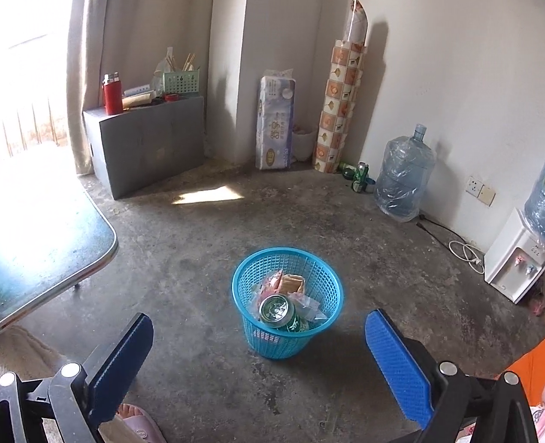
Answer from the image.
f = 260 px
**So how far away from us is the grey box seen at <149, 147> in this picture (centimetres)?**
111.0 cm

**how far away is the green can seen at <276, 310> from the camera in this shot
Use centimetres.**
48.2 cm

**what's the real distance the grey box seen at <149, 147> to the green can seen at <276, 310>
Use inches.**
39.4 in

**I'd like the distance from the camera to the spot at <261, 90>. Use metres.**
1.260 m

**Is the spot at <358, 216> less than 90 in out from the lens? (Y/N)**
Y

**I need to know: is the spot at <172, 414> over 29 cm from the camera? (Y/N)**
Y

